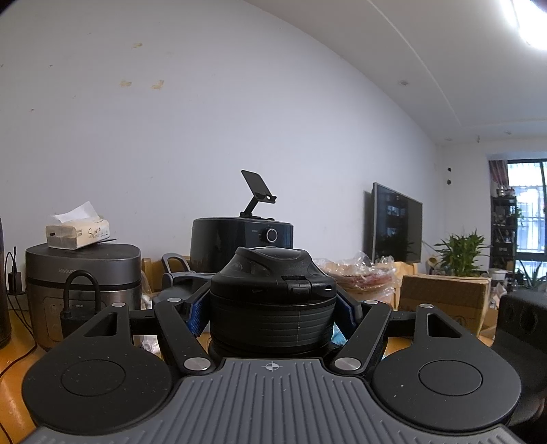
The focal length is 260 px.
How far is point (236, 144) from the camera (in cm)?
106.4
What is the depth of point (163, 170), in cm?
87.7
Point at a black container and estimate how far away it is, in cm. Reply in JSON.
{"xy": [272, 294], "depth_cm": 10.1}
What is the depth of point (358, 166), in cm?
160.8
